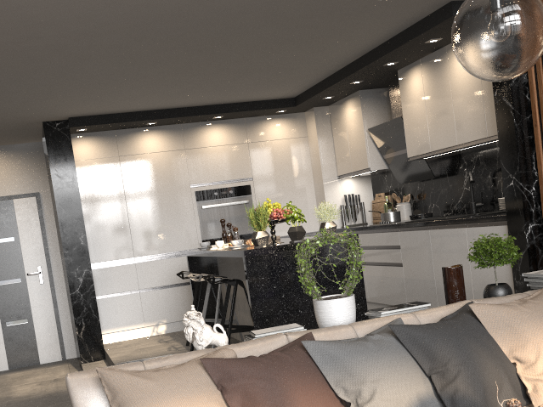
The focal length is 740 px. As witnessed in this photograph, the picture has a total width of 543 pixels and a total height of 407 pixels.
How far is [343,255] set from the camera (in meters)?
5.55

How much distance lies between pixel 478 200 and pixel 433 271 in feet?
2.69

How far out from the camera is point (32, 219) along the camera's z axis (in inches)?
351

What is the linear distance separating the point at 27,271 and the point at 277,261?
4577 mm

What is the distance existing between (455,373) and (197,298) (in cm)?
462

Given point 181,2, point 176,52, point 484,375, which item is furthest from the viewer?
point 176,52

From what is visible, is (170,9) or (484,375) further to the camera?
(170,9)

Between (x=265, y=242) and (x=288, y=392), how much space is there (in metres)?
2.67

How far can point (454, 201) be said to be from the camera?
7.10 metres

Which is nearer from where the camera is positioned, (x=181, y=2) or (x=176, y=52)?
(x=181, y=2)

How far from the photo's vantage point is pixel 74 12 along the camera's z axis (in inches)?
171

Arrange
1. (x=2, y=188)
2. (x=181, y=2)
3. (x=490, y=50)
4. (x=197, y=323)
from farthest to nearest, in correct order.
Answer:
1. (x=2, y=188)
2. (x=181, y=2)
3. (x=197, y=323)
4. (x=490, y=50)

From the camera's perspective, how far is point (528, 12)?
1836mm

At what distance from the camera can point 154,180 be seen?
8.33 meters

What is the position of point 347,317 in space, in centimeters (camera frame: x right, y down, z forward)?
(38, 57, 368)

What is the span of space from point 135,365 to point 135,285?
5.18 metres

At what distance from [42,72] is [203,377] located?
3.49 metres

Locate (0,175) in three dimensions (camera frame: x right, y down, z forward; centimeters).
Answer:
(-321, -32, 888)

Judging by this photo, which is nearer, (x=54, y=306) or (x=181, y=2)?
(x=181, y=2)

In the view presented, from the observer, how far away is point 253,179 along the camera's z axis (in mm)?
8673

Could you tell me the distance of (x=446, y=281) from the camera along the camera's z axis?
3956 millimetres

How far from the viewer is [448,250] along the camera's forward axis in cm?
613

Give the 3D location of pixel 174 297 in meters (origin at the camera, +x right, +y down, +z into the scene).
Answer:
(-1.09, 1.06, 8.31)
